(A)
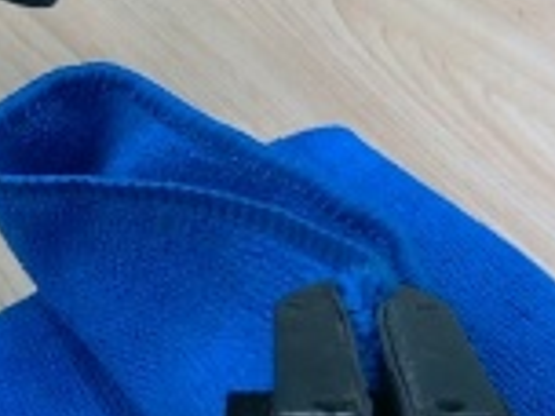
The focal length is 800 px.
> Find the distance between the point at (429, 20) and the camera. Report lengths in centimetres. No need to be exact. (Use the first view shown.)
32cm.
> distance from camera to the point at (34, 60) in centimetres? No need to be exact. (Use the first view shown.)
30cm.
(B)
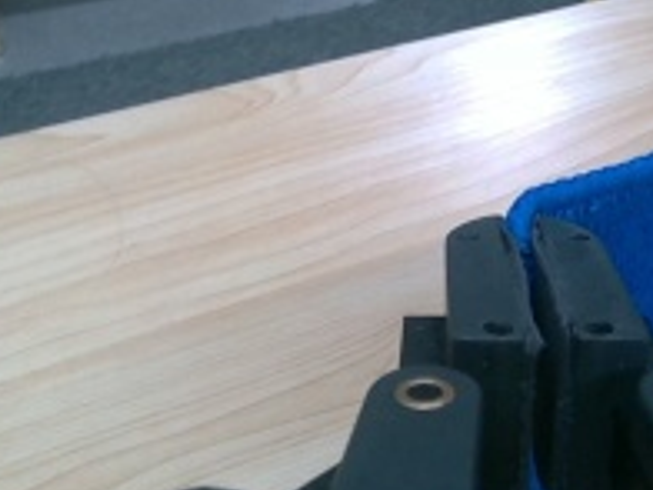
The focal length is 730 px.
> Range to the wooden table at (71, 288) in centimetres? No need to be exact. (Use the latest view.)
30cm.
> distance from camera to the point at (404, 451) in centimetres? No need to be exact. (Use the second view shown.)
6cm.
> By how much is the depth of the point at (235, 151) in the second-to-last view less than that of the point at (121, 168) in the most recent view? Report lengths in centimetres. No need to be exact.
22cm.
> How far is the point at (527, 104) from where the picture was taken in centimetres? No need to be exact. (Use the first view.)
28cm.
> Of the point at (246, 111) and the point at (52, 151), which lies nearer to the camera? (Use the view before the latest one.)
The point at (52, 151).
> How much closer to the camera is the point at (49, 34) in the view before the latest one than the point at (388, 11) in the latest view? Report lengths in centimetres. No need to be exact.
115cm.
